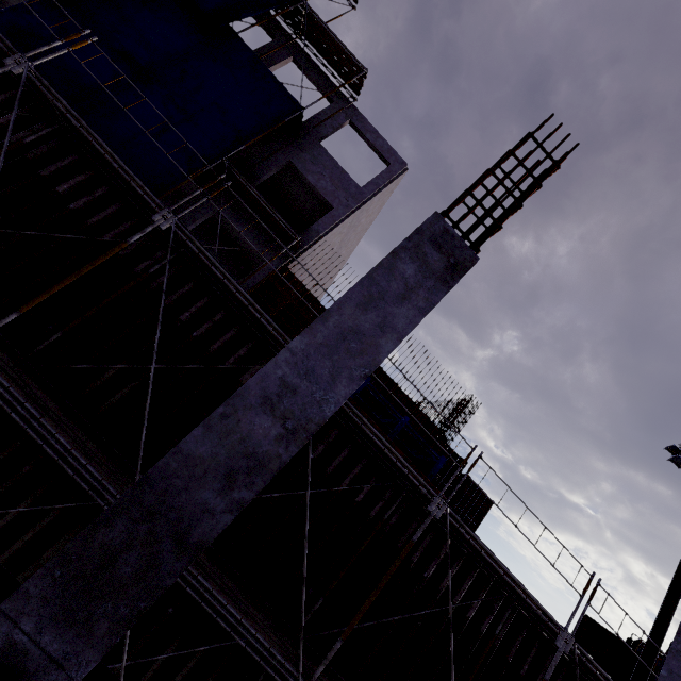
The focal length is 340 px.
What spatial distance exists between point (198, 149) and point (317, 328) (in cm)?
1282

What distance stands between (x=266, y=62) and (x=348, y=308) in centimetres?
1855

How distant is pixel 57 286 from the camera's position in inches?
235

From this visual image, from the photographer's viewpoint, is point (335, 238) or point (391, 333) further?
point (335, 238)

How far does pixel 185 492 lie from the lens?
7.12 feet

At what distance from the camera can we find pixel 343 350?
2627 mm

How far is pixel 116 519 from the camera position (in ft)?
6.72

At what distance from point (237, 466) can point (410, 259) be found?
212cm

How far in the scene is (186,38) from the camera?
13.0m

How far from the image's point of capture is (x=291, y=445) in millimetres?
2393

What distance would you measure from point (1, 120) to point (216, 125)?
6530 mm

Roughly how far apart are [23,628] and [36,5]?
18519 millimetres

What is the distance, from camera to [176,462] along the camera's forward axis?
2.19 m

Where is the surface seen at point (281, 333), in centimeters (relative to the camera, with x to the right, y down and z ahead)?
(-119, -14, 686)

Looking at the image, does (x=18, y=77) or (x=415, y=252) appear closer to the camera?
(x=415, y=252)

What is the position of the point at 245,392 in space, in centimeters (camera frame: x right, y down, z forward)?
(-67, 36, 238)

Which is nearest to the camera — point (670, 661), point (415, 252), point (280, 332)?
point (415, 252)

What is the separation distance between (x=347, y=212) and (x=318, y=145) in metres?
3.47

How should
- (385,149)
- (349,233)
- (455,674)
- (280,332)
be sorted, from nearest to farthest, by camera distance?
(280,332) < (455,674) < (385,149) < (349,233)

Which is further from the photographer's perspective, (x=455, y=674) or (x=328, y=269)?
(x=328, y=269)

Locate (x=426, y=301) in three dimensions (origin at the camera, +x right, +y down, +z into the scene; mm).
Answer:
(731, -331, 2906)

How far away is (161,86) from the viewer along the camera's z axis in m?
12.3

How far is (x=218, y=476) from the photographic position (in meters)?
2.24
